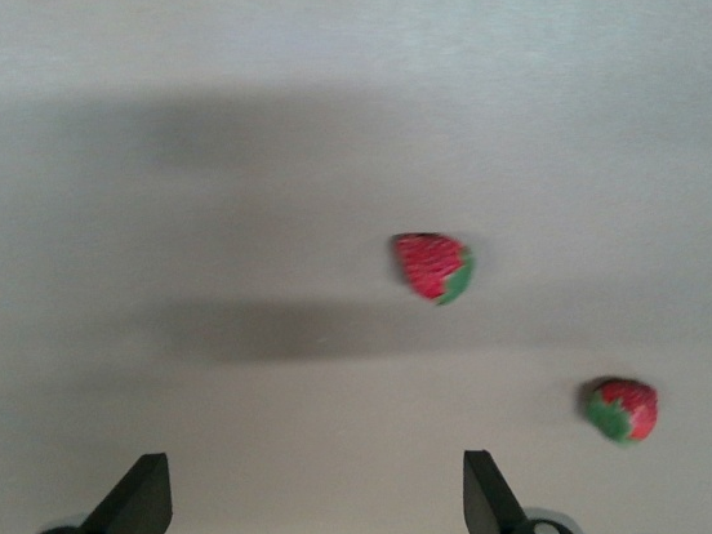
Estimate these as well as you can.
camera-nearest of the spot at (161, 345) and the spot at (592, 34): The spot at (592, 34)
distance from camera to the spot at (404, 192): 0.235m
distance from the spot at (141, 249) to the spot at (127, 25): 0.099m
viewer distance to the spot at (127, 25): 0.208m
